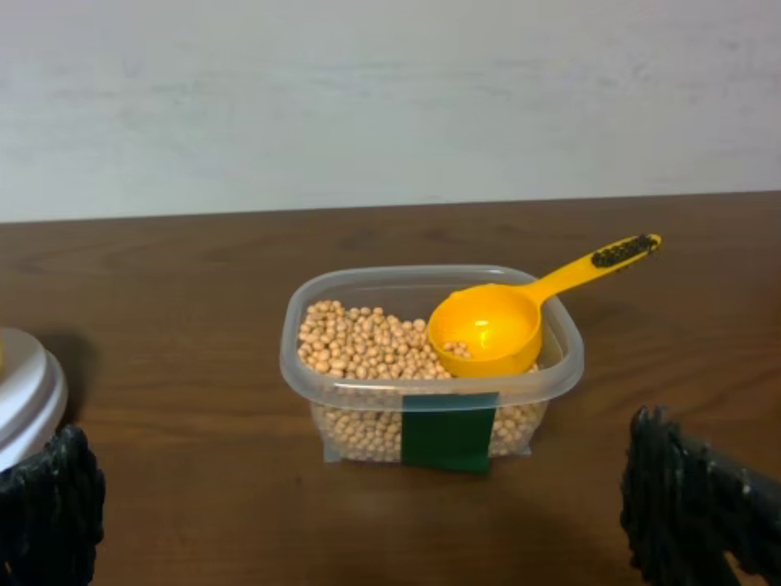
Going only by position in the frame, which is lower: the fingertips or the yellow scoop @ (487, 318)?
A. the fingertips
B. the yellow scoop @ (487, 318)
A
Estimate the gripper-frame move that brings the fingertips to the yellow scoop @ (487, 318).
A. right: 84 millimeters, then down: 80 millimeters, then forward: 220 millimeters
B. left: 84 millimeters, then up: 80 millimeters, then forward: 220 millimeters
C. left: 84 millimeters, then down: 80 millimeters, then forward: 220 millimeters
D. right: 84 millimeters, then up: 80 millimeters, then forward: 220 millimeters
A
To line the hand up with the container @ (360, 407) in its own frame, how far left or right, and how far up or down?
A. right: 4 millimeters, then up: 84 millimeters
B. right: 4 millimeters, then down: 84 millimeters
B
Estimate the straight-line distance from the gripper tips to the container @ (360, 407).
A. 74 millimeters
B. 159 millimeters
B
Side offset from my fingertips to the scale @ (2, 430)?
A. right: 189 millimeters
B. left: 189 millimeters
B
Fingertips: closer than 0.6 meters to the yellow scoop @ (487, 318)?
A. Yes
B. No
A
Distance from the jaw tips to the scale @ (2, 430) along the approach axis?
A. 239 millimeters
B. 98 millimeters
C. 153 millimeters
C
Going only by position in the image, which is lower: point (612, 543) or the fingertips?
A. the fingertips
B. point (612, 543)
B
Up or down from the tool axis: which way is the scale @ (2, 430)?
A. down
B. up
A
